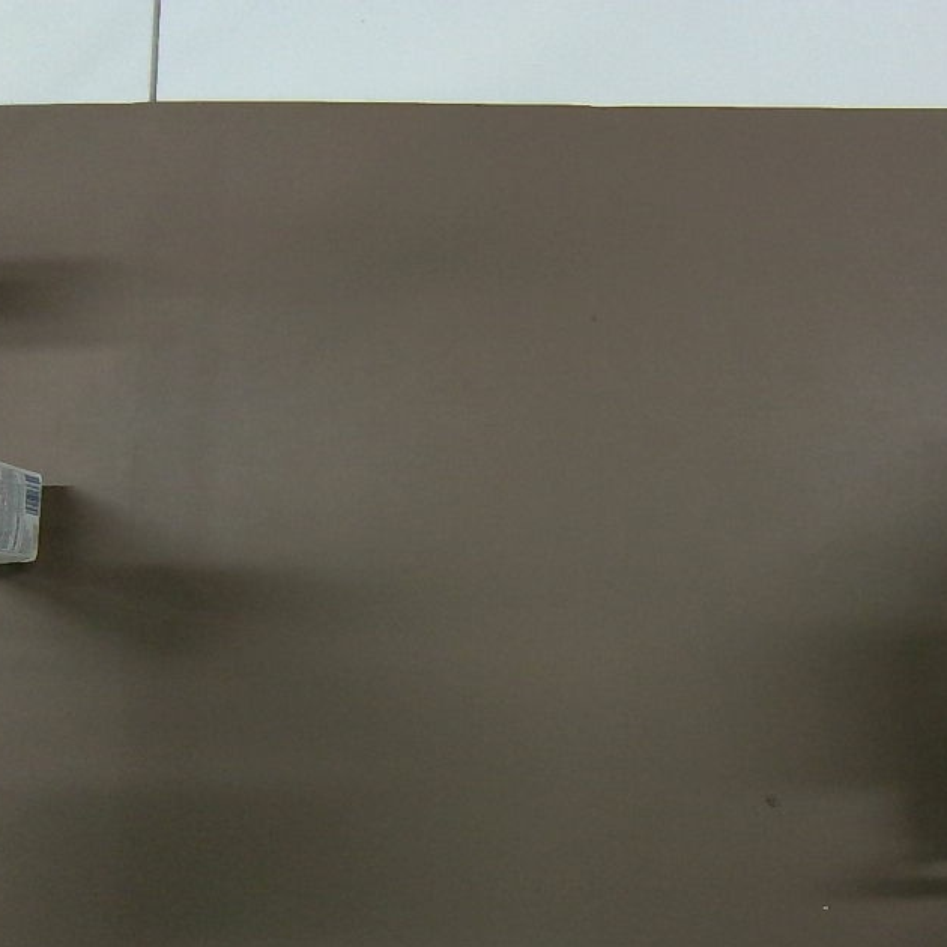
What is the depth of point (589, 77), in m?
0.907
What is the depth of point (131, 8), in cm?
91.4
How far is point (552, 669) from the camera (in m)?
0.843
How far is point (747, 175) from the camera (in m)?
0.890
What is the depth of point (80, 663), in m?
0.843
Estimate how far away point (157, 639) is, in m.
0.844
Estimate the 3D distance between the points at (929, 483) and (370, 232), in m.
0.521
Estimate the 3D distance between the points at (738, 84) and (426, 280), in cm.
32.6
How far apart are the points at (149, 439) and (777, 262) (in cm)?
55.2
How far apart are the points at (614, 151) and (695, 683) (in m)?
0.461
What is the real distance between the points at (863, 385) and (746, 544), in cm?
17.1
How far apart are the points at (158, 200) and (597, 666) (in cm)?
54.9
